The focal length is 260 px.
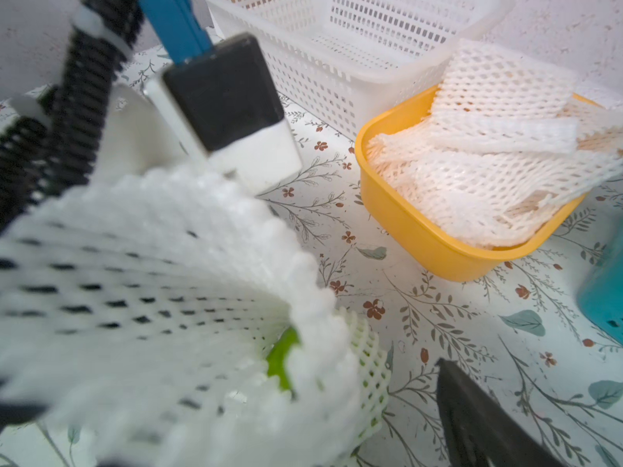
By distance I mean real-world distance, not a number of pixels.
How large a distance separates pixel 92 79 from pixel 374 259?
215 millimetres

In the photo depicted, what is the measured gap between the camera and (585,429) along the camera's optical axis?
16.4 cm

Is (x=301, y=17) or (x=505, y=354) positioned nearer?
(x=505, y=354)

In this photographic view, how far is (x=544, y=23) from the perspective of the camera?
365 millimetres

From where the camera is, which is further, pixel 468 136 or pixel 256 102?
pixel 468 136

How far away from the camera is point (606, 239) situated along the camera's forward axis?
233 mm

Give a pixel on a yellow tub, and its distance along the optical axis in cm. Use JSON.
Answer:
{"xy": [405, 226], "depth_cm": 21.0}

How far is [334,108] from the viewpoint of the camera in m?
0.298

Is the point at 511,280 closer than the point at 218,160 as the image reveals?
No

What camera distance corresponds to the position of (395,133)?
0.246m

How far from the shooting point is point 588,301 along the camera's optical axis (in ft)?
0.624

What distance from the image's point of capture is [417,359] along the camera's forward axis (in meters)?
0.195

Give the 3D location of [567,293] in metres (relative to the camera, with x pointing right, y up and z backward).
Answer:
(0.224, -0.049, -0.211)

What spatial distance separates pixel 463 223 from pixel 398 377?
11.4cm

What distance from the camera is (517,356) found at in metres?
0.189

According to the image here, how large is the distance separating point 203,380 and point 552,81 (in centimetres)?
30.2

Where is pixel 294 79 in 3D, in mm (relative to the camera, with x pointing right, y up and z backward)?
(-19, 178, -324)
